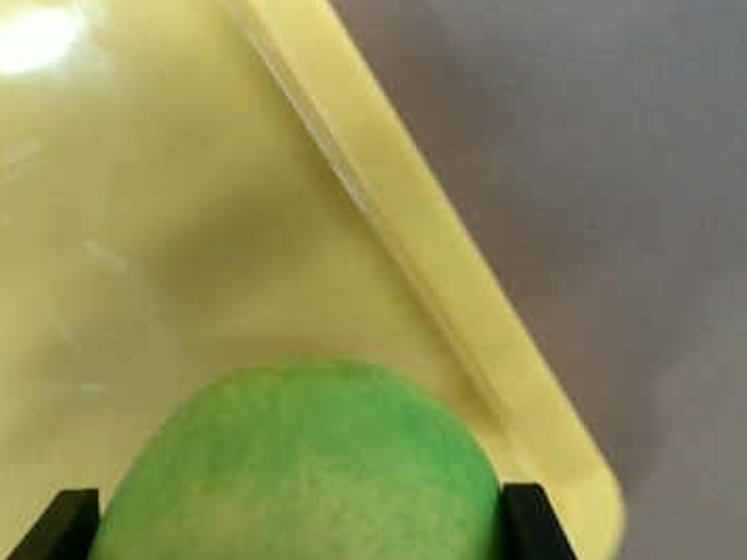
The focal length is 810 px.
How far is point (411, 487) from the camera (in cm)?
12.6
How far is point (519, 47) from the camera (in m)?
0.20
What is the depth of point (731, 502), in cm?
24.8
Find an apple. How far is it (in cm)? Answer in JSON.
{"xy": [289, 550], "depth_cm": 11.6}
